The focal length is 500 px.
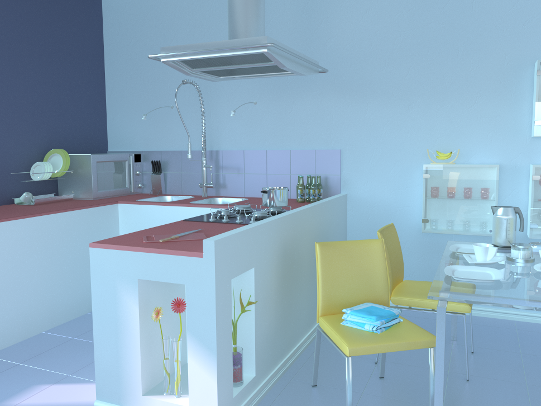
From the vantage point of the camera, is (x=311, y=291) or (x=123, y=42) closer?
(x=311, y=291)

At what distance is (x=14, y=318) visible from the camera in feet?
9.56

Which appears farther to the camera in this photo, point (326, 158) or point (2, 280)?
point (326, 158)

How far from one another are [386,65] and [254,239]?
1.90 metres

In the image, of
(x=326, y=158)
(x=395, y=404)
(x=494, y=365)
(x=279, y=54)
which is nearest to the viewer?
(x=395, y=404)

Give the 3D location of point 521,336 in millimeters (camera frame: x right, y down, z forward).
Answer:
(1505, 800, 2996)

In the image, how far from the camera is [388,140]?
3.47 meters

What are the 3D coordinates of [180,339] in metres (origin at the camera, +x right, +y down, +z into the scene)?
(-0.37, 0.56, 2.02)

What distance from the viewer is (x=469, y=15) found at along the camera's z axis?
126 inches

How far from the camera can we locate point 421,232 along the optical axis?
3.45 meters

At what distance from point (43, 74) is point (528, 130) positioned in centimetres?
346

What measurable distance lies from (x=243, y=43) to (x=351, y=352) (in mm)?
1445

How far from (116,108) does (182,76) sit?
0.73 meters

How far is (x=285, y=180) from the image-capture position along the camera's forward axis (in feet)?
12.4

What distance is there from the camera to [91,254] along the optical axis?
2.07 metres

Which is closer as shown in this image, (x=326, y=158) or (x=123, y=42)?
(x=326, y=158)

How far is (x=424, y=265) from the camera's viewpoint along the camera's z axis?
3.47 meters

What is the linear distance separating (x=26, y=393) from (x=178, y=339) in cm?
91

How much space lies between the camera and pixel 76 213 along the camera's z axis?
3.33 meters

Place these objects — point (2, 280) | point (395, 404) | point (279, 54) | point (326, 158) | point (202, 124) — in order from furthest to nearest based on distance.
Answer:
point (202, 124)
point (326, 158)
point (2, 280)
point (279, 54)
point (395, 404)

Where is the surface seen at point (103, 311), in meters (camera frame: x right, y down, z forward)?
(-0.70, 0.46, 2.07)

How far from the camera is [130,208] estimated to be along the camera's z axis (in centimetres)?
367

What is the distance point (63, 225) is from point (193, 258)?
1.73 m
